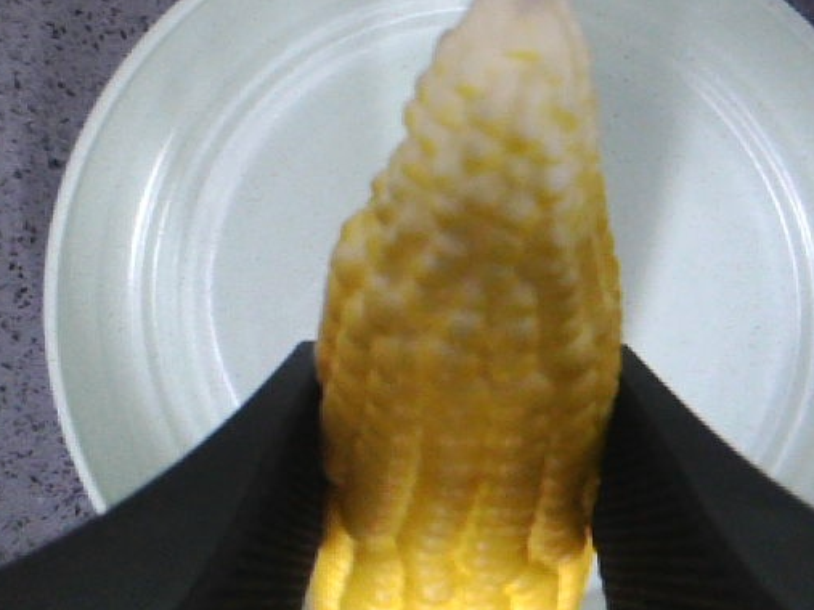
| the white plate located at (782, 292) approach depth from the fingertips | 6 cm |
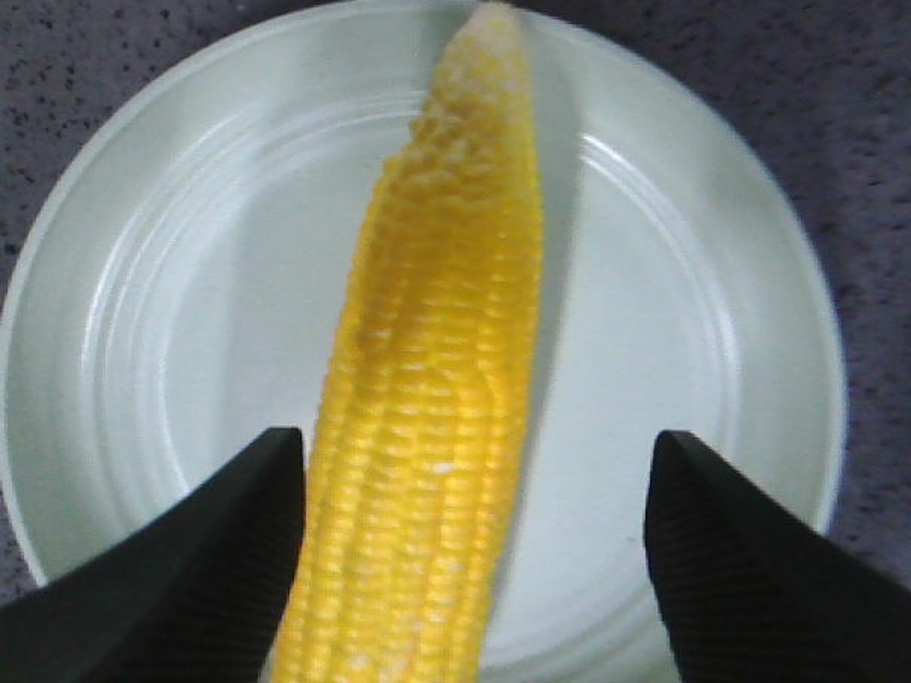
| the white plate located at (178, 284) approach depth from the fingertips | 7 cm |
